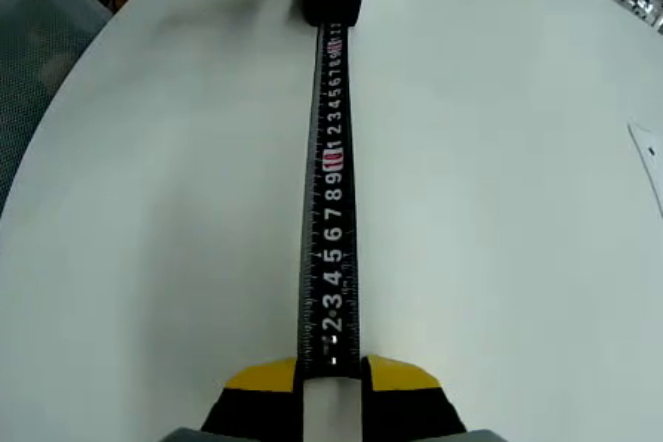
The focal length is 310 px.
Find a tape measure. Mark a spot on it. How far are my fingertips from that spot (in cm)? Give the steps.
Where the fingertips would meet: at (346, 354), depth: about 12.5 cm
Tape measure: at (329, 334), depth: about 11.4 cm
Forward = object depth - fingertip depth = 11.4 - 12.5 = -1.1 cm
Right of the fingertips: about -0.7 cm
Down from the fingertips: about -1.4 cm
Straight-line distance = sqrt(forward^2 + right^2 + down^2) = sqrt((-1.1)^2 + (-0.7)^2 + (-1.4)^2) = 1.9 cm
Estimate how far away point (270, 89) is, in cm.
19.3
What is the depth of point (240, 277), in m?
0.14
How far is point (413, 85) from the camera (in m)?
0.20
